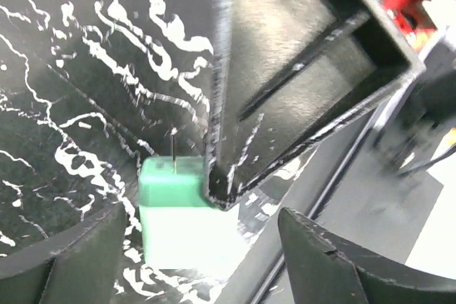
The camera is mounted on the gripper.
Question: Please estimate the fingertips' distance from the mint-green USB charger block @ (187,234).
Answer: 0.7 inches.

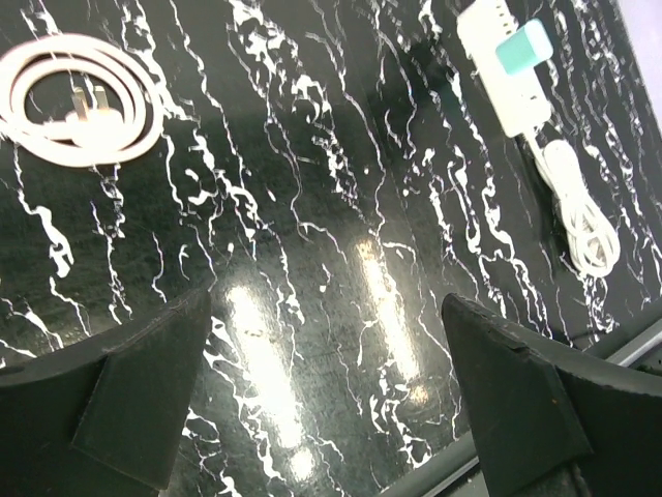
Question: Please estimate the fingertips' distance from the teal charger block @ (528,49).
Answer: 16.7 inches.

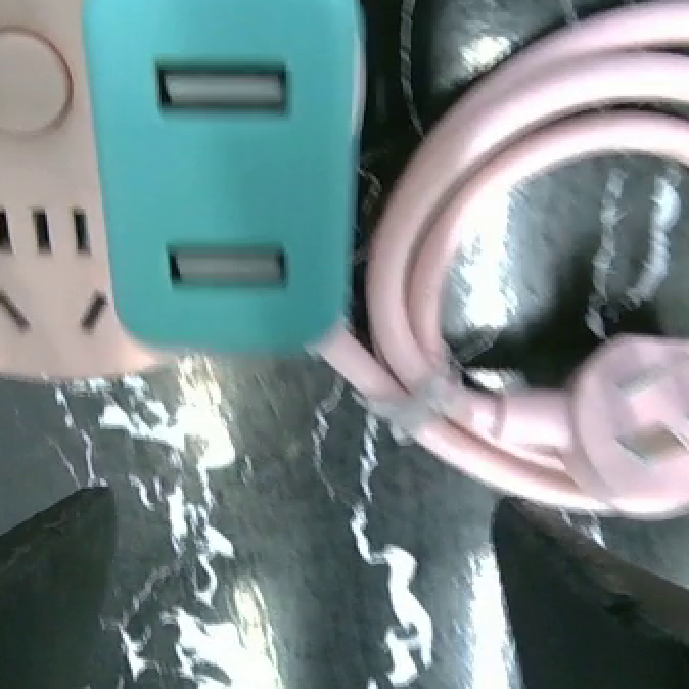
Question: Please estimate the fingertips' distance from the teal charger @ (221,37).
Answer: 3.7 inches.

